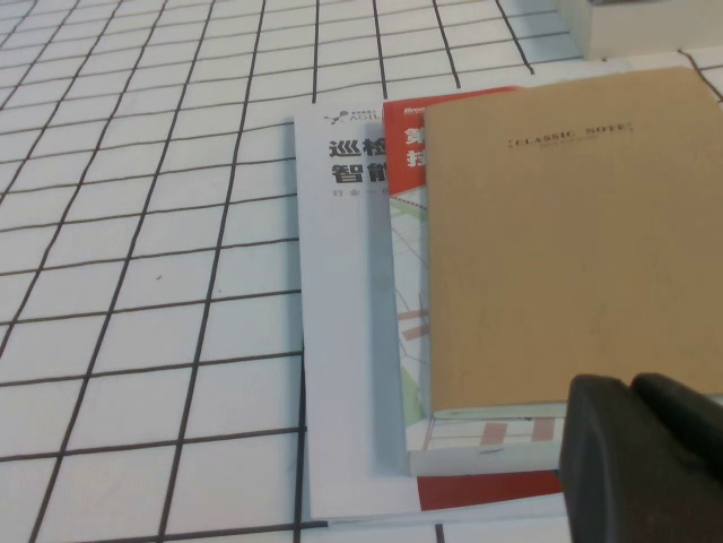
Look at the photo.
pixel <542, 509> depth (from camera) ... 25 cm
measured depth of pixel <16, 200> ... 45 cm
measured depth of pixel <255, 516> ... 26 cm
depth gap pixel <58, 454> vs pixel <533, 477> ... 5 cm
